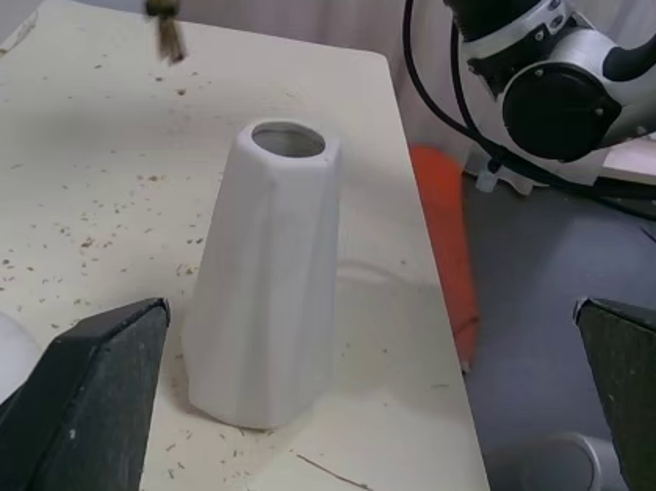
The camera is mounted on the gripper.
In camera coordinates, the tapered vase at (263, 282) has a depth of 25.1 cm.
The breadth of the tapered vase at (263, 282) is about 5.8 cm.
